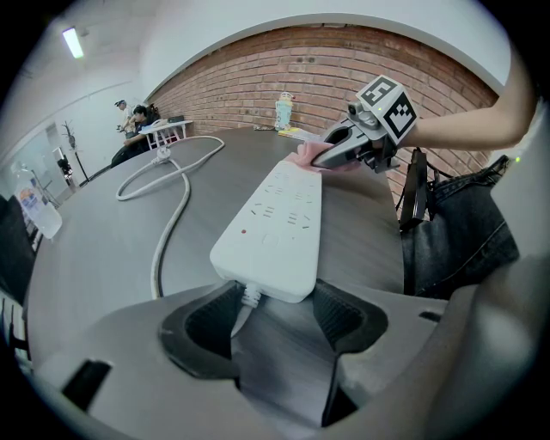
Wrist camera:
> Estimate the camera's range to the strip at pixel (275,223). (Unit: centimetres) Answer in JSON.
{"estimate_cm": 11.3}
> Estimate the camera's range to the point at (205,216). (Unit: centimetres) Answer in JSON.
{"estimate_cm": 16.1}
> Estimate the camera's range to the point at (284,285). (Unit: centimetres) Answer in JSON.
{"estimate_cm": 8.2}
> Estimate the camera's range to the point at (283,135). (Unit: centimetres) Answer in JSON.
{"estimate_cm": 59.8}
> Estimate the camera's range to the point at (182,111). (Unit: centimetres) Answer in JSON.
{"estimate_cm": 131.6}
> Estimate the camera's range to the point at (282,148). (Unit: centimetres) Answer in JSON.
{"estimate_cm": 41.8}
